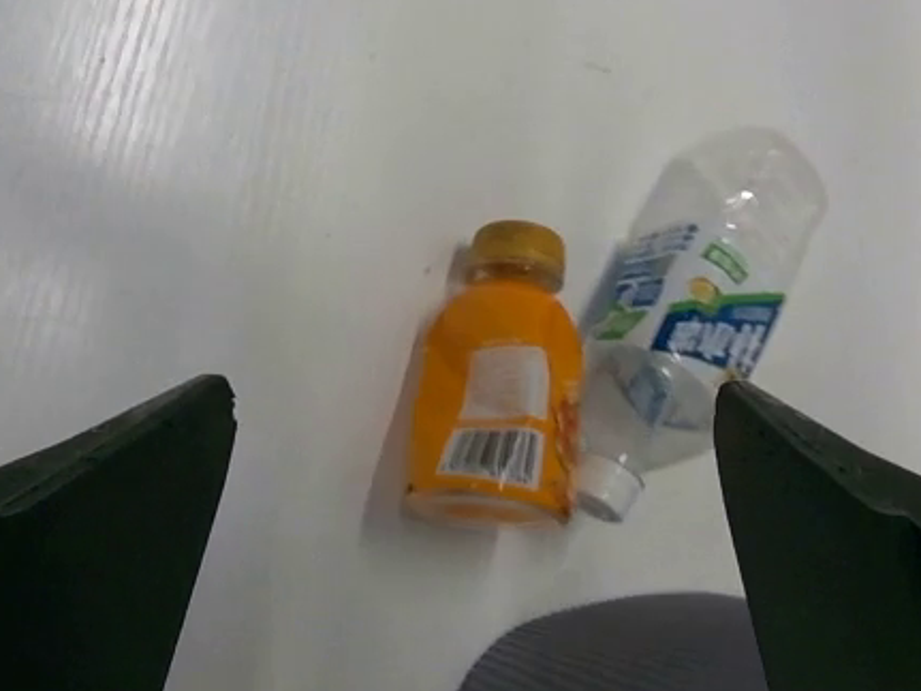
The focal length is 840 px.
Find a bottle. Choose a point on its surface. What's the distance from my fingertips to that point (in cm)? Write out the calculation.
Where the fingertips would meet: at (469, 397), depth ≈ 14.9 cm
Bottle: at (708, 262), depth ≈ 35.7 cm
Forward = object depth - fingertip depth = 35.7 - 14.9 = 20.8 cm
Right of the fingertips ≈ 9.4 cm
Down from the fingertips ≈ -3.1 cm
Straight-line distance = √(forward² + right² + down²) = √(20.8² + 9.4² + (-3.1)²) = 23.0 cm
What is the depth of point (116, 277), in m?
0.284
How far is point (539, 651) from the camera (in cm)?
32.7
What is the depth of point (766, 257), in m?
0.375
